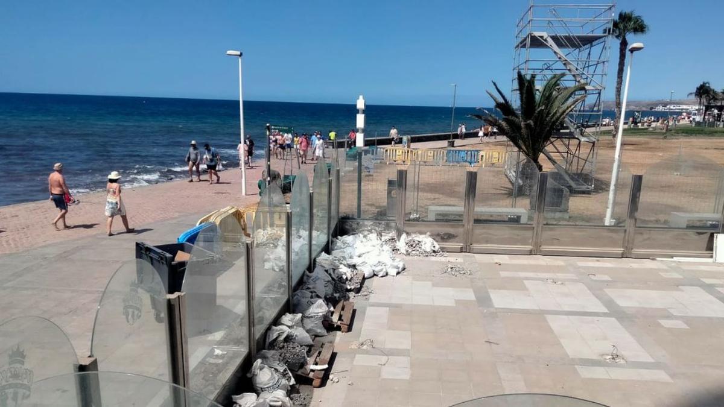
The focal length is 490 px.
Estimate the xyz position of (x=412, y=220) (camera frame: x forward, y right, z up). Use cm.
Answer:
(1082, 112, -37)

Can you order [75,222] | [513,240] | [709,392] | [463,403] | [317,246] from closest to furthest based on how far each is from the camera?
[463,403]
[709,392]
[317,246]
[513,240]
[75,222]

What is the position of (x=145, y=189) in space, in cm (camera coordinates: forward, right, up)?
(1898, -839, 54)

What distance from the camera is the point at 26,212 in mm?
14664

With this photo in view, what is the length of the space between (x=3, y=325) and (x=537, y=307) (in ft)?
23.2

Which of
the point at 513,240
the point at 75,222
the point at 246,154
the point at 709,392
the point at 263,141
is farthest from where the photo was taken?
the point at 263,141

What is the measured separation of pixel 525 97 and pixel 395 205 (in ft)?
20.4

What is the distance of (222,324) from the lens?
446 centimetres

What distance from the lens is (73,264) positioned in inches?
351

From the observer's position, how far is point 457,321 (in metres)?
7.18

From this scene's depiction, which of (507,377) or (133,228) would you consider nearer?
(507,377)

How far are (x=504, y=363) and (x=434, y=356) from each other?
2.78 ft

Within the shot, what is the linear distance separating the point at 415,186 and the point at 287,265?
16.1 ft

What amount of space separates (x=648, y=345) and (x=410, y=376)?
132 inches

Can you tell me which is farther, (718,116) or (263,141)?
(718,116)

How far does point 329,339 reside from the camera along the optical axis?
21.5 feet

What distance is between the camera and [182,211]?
14.3 metres

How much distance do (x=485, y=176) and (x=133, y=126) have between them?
67.0m

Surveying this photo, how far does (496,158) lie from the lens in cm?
2136

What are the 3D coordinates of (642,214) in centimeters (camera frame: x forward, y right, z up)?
(1038, 594, -23)

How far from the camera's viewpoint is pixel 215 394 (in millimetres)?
4297

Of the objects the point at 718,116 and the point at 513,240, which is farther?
the point at 718,116

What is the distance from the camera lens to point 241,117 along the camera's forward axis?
1684 centimetres
